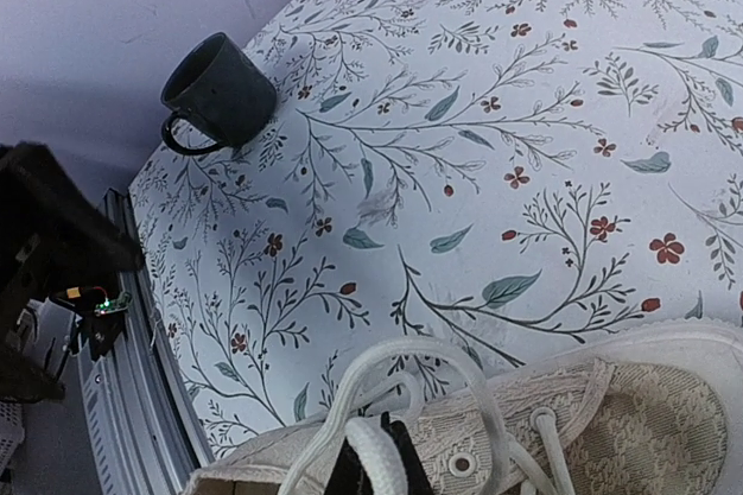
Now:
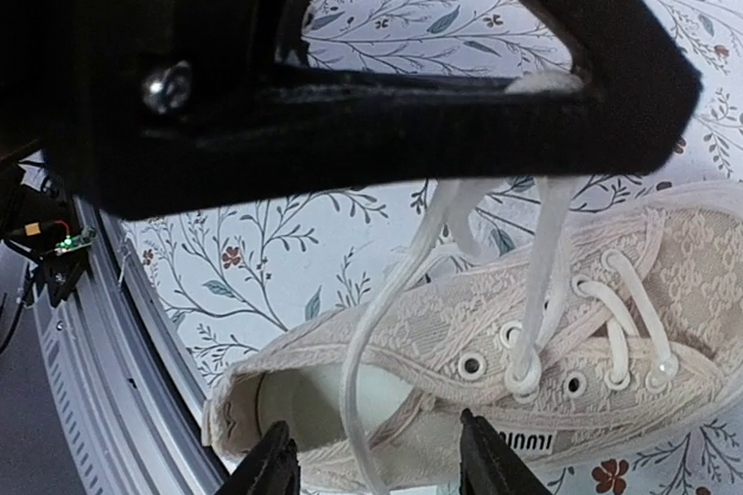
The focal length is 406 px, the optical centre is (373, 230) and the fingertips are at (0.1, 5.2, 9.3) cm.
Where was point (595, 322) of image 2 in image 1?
[508, 482]
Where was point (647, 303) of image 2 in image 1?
[564, 471]
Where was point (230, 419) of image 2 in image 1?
out of view
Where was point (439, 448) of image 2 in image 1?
out of view
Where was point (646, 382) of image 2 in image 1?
out of view
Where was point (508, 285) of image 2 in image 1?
[427, 438]
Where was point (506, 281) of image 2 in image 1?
[427, 434]
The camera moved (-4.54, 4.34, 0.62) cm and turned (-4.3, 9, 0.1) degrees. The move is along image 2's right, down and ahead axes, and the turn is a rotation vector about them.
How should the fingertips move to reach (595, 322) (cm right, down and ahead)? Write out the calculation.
Same point in image 1: (508, 482)
Lens distortion: large, but it mostly cancels out here
With the camera's turn undone = (508, 482) rotated by (4.3, -9, -0.1) degrees = (437, 433)
Shift in x = 437 - 595 = -158 px
Pixels from centre = 437 - 373 = 64 px
Depth = (focal length × move right - pixels from centre × move ahead) / shift = (406 × (-4.54) - 64 × 0.62) / (-158) = (-1843.24 - 39.68) / (-158) = -1882.92 / (-158) = 11.9 cm
Right of the camera ≈ 7.4 cm
Down from the camera ≈ 3.1 cm
Offset = (right, down, depth) - fingertips = (7.4, 3.1, 11.9) - (0.1, 5.2, 9.3) = (7.3, -2.1, 2.6) cm
Is that point where the fingertips would close? no
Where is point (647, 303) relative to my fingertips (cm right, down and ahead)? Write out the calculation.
Same point in image 1: (564, 471)
Lens distortion: too large to triangulate
Estimated depth ≈ 10.8 cm
Right of the camera ≈ 8.8 cm
Down from the camera ≈ 2.3 cm
Offset = (right, down, depth) - fingertips = (8.8, 2.3, 10.8) - (0.1, 5.2, 9.3) = (8.7, -2.9, 1.5) cm
Is that point where the fingertips would close? no
